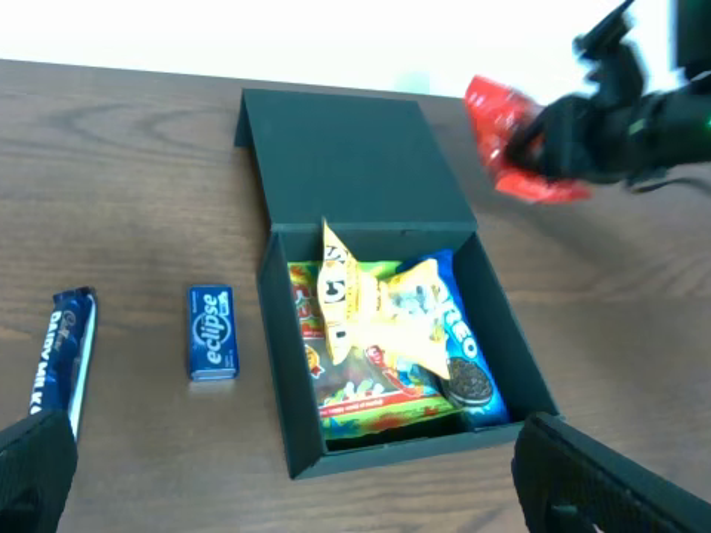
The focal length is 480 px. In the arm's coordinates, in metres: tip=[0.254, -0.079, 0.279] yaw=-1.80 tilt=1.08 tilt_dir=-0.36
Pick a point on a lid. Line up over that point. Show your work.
Lid: at (351, 160)
Where the gripper would land: below the picture
Error right in the picture: about 0.108 m
Error up in the picture: about 0.320 m
Picture right, in the arm's axes = (cos(yaw), sin(yaw)) = (cos(-1.80), sin(-1.80)) = (-0.227, -0.974)
Picture up, in the arm's axes = (-sin(yaw), cos(yaw)) = (0.974, -0.227)
Move = error right * picture right + error up * picture up = 0.108 * (-0.227, -0.974) + 0.320 * (0.974, -0.227) = (0.287, -0.178) m
Target = tip + move = (0.254, -0.079) + (0.287, -0.178) = (0.541, -0.257) m
Length of the move = sqrt(0.287^2 + (-0.178)^2) = 0.338 m
Lined up to begin with (within 0.02 m)? 0.338 >= 0.02, so no
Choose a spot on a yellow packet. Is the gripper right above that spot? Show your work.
Yellow packet: at (381, 313)
Where the gripper would land: below the picture
Error right in the picture: about 0.134 m
Error up in the picture: about 0.173 m
Picture right, in the arm's axes = (cos(yaw), sin(yaw)) = (cos(-1.80), sin(-1.80)) = (-0.227, -0.974)
Picture up, in the arm's axes = (-sin(yaw), cos(yaw)) = (0.974, -0.227)
Move = error right * picture right + error up * picture up = 0.134 * (-0.227, -0.974) + 0.173 * (0.974, -0.227) = (0.138, -0.170) m
Target = tip + move = (0.254, -0.079) + (0.138, -0.170) = (0.392, -0.249) m
Length of the move = sqrt(0.138^2 + (-0.170)^2) = 0.219 m
Lined up (within 0.02 m)? 0.219 >= 0.02, so no
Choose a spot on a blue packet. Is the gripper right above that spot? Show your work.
Blue packet: at (473, 390)
Where the gripper would land: below the picture
Error right in the picture: about 0.217 m
Error up in the picture: about 0.119 m
Picture right, in the arm's axes = (cos(yaw), sin(yaw)) = (cos(-1.80), sin(-1.80)) = (-0.227, -0.974)
Picture up, in the arm's axes = (-sin(yaw), cos(yaw)) = (0.974, -0.227)
Move = error right * picture right + error up * picture up = 0.217 * (-0.227, -0.974) + 0.119 * (0.974, -0.227) = (0.067, -0.238) m
Target = tip + move = (0.254, -0.079) + (0.067, -0.238) = (0.321, -0.317) m
Length of the move = sqrt(0.067^2 + (-0.238)^2) = 0.247 m
Lined up (within 0.02 m)? 0.247 >= 0.02, so no
